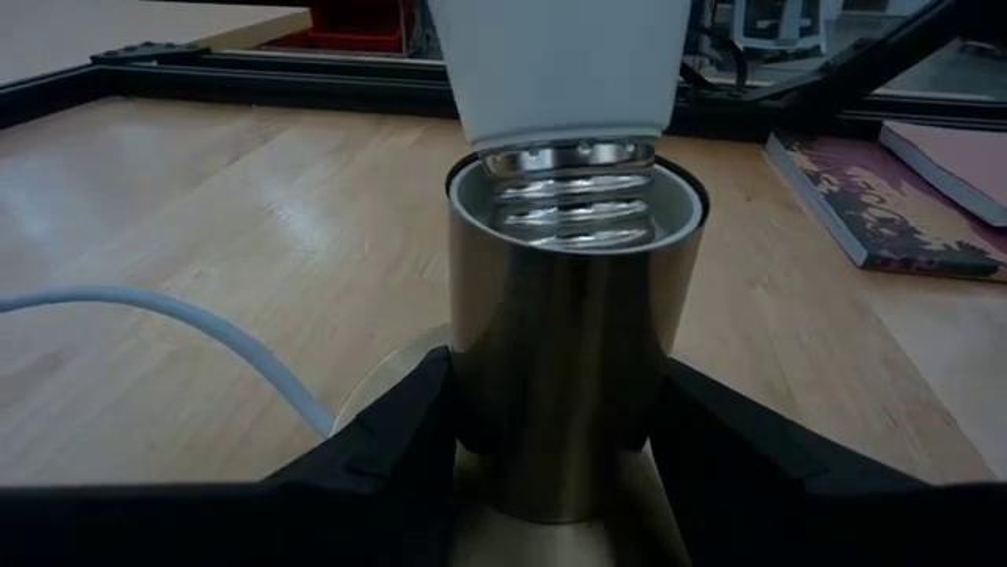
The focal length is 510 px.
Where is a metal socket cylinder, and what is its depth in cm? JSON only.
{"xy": [564, 315], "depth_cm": 7.0}
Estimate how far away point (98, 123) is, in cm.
33.0
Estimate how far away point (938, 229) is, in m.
0.217
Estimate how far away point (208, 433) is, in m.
0.131
